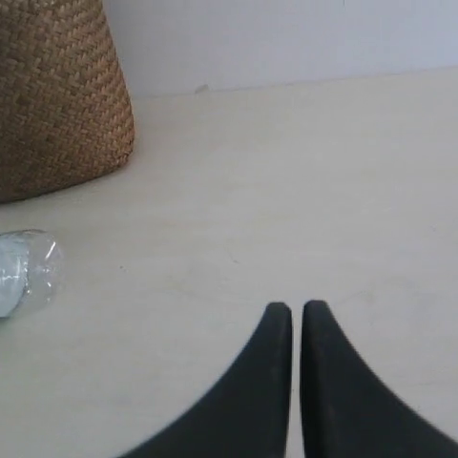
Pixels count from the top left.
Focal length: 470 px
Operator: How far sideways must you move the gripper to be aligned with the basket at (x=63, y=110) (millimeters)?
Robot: left by 219 millimeters
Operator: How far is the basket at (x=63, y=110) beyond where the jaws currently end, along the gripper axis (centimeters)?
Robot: 35.8 centimeters
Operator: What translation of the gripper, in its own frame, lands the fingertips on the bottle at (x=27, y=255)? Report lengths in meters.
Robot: left by 0.237 meters, then down by 0.115 meters, then forward by 0.282 meters
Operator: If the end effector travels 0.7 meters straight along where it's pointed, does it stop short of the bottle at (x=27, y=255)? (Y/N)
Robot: N
